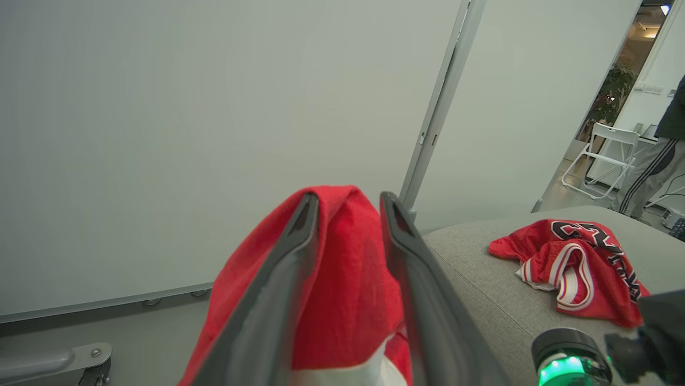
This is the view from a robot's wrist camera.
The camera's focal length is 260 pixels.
Guess how far the point at (485,268) is from the lens. Answer in cm.
46.4
how far away is the point at (58,180) from the camera in this shot
Answer in cm.
39.7
Compared with the point at (104,20), is the point at (599,226) farther from the camera? (yes/no)
Yes
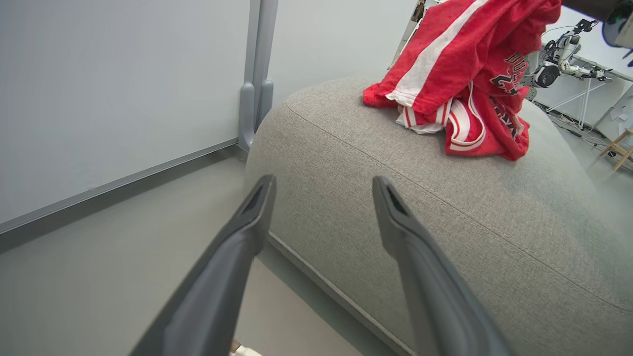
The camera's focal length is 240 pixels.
Guess how far the point at (125,282) is from the lens. Answer in cm.
39.5
how far away is the point at (432,37) from the camera in this shot
Answer in cm.
31.3
Compared with the point at (178,186), is the point at (502,209) farther from the camera? (yes/no)
No
